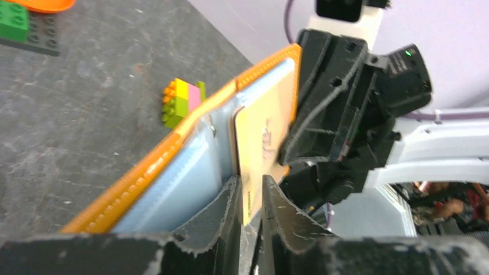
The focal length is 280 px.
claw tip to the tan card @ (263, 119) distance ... 1.3 in
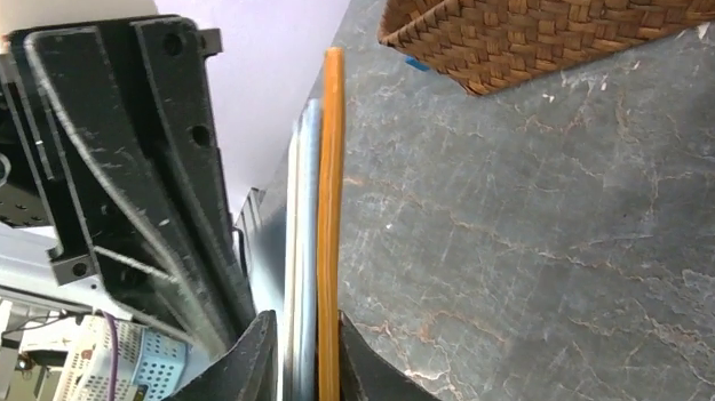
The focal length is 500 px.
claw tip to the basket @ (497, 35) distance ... 7.7 in
